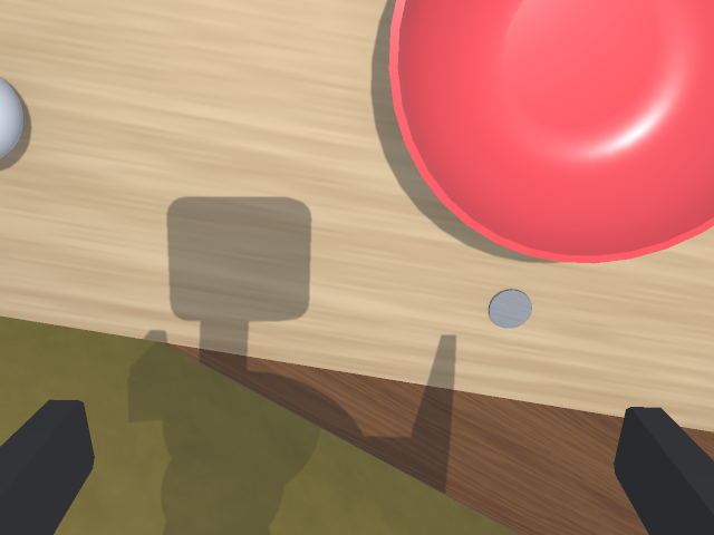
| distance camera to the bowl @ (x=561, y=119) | 23 cm |
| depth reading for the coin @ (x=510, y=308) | 27 cm |
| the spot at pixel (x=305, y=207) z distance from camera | 26 cm |
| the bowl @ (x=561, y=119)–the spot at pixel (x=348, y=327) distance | 13 cm |
